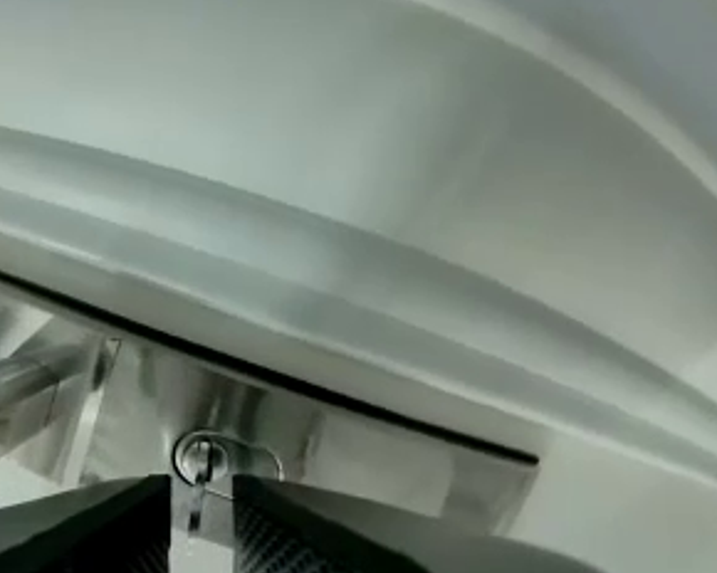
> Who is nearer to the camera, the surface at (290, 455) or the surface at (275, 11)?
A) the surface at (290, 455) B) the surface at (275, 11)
B
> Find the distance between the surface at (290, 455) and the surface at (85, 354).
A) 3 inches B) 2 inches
A
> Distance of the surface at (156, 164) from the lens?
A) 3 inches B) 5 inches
A
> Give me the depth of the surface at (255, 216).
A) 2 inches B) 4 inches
B
